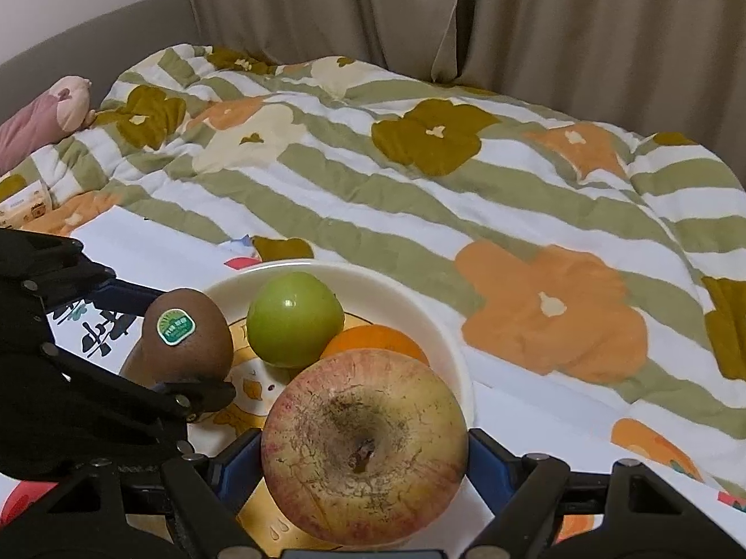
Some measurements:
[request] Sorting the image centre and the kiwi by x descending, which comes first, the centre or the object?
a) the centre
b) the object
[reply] a
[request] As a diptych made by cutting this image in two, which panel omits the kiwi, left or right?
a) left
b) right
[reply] b
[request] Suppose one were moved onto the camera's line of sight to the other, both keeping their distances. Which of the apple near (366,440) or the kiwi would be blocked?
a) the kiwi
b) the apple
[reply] a
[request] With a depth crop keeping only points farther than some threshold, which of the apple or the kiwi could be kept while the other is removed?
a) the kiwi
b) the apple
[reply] a
